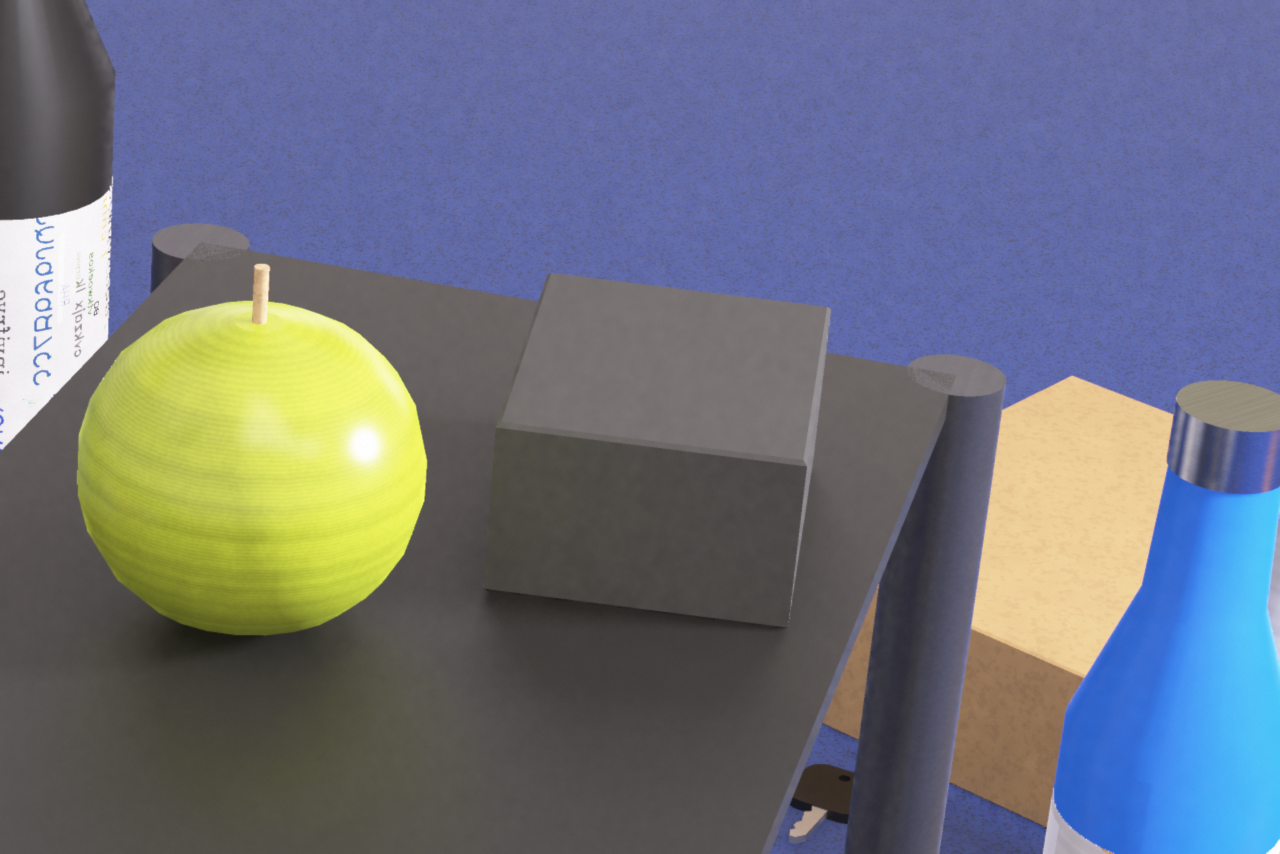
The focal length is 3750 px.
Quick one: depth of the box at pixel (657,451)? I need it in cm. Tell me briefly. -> About 65.8 centimeters from the camera.
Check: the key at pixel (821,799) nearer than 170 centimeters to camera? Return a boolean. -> True
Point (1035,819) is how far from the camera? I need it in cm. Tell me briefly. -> Roughly 118.8 centimeters.
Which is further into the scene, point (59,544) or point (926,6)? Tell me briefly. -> Point (926,6) is deeper.
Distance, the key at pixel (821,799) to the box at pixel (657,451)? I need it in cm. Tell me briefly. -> I'd say 54.1 centimeters.
